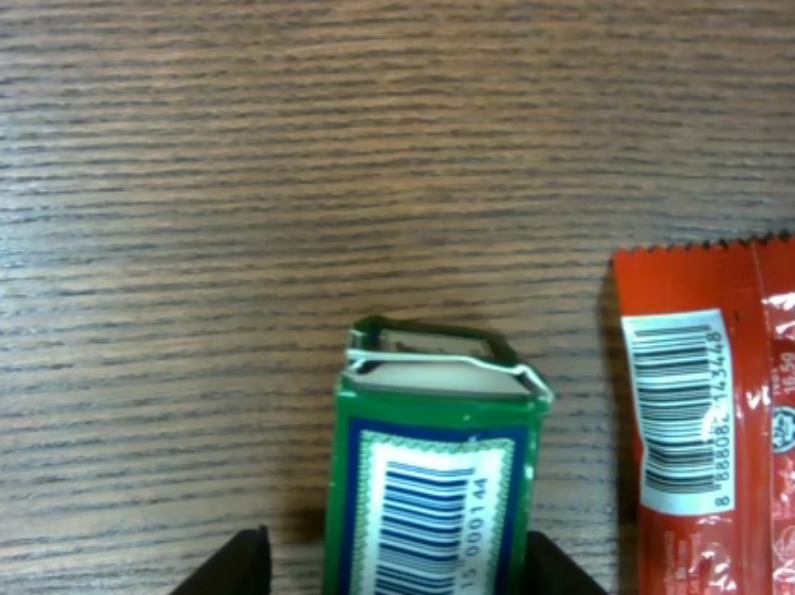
Q: Give the two-axis move, ignoring depth, that centers the gripper on the green pack at pixel <442, 400>. Give it in cm.
A: The planar move that aligns the end effector with the green pack at pixel <442, 400> is 0.6 centimeters right and 3.4 centimeters up.
